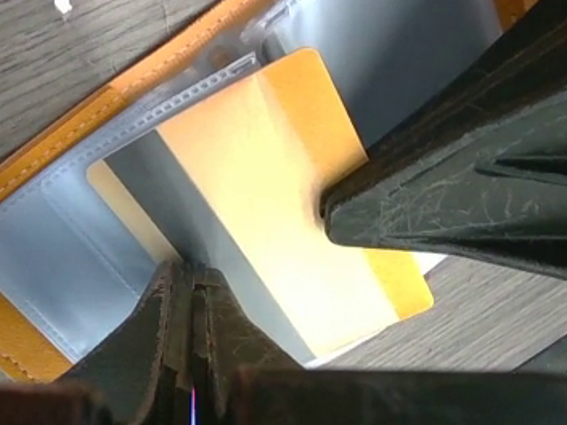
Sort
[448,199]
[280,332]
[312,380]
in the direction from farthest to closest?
[280,332], [448,199], [312,380]

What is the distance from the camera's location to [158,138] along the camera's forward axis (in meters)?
0.131

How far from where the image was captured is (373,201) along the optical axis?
136 millimetres

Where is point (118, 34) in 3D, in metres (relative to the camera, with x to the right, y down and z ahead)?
(-0.034, -0.036, 0.125)

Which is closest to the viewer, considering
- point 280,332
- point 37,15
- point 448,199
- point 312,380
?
point 312,380

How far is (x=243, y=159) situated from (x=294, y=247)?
0.089ft

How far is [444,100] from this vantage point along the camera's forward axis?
134 millimetres

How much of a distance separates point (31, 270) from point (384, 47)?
0.098 metres

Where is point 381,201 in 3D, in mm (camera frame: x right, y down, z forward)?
(20, -2, 136)

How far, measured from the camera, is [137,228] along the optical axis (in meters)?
0.140

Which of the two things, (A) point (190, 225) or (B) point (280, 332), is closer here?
(A) point (190, 225)

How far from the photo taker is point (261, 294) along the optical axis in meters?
0.158

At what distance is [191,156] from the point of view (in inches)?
5.31

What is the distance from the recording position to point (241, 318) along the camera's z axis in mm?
105

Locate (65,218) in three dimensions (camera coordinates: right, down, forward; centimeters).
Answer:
(-4.7, 0.1, 13.2)

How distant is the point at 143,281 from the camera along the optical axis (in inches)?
5.78

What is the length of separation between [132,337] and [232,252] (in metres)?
0.057

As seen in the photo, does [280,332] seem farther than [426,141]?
Yes

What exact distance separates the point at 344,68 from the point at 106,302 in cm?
7.9

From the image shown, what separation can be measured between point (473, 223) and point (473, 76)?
0.031m

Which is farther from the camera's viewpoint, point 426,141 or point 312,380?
point 426,141

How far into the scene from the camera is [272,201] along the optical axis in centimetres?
14.5
